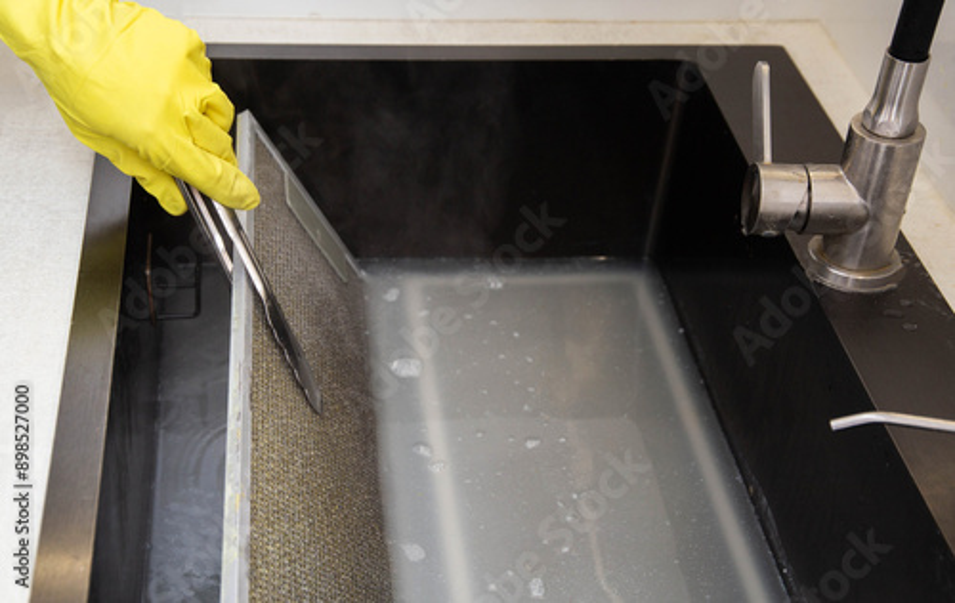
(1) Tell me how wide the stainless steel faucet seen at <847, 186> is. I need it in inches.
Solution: 4.0 in
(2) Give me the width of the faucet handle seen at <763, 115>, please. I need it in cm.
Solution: 1.1 cm
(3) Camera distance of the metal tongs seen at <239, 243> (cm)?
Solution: 95.2 cm
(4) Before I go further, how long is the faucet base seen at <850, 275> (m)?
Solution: 0.059 m
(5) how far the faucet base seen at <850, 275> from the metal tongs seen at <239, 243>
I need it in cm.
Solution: 39.4 cm
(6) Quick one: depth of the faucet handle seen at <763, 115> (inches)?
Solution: 36.0 in
